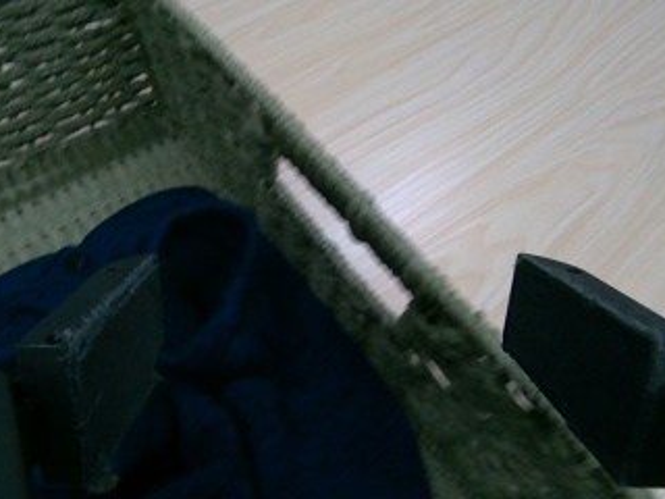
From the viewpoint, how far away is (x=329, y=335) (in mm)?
213

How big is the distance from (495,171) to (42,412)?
12.20 inches

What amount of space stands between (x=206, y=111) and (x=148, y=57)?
7.9cm

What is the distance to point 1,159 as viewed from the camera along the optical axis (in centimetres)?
26.2

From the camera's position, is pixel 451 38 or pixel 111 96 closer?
pixel 111 96

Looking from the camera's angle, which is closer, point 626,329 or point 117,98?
point 626,329

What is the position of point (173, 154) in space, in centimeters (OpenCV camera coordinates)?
(-10.5, -6.2, 28.8)

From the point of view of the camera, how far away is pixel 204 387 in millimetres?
177

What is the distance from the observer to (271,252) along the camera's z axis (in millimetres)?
225

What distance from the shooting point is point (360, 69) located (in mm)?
356

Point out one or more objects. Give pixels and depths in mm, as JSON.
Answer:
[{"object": "blue cloth", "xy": [271, 414], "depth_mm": 178}]

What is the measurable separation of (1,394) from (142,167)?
0.822ft

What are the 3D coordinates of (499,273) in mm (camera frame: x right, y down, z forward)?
(100, 14, 280)

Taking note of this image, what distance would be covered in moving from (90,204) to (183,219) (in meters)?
0.099

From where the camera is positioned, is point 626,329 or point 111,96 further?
point 111,96

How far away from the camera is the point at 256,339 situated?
0.615 ft

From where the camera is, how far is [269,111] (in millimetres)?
166

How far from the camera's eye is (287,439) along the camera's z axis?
0.180 meters
